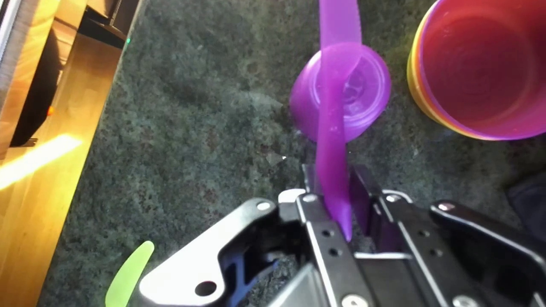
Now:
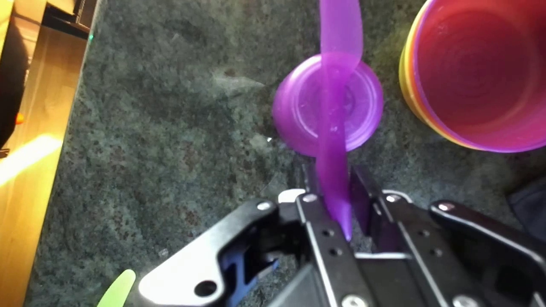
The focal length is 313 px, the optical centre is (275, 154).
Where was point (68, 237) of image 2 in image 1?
[96, 208]
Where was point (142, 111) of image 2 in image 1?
[172, 96]
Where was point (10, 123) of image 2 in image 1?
[43, 113]
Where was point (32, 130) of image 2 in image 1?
[54, 128]
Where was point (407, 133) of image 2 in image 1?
[412, 127]
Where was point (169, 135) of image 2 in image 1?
[195, 119]
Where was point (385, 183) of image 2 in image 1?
[391, 172]
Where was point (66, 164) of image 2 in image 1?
[100, 141]
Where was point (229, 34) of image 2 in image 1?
[255, 31]
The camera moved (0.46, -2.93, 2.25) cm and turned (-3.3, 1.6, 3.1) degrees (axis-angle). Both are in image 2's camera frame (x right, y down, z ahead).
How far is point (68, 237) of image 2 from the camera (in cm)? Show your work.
Same point in image 1: (96, 208)
Lens distortion: small
Without the rotation = (96, 208) rotated by (3.3, -1.6, -3.1) degrees = (89, 200)
Shift in y = 200 - 237 = -37 px
Pixels from centre = 200 - 154 = 46 px
Depth = (focal length × move down - pixels from centre × move ahead) / shift = (313 × (-2.93) - 46 × 2.25) / (-37) = (-917.09 - 103.5) / (-37) = -1020.59 / (-37) = 27.6 cm
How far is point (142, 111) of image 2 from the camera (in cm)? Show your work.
Same point in image 1: (172, 96)
Lens distortion: small
Without the rotation = (172, 96) rotated by (3.3, -1.6, -3.1) degrees = (157, 83)
Shift in y = 83 - 111 = -28 px
Pixels from centre = 83 - 154 = -71 px
Depth = (focal length × move down - pixels from centre × move ahead) / shift = (313 × (-2.93) - (-71) × 2.25) / (-28) = (-917.09 - (-159.75)) / (-28) = -757.34 / (-28) = 27.0 cm
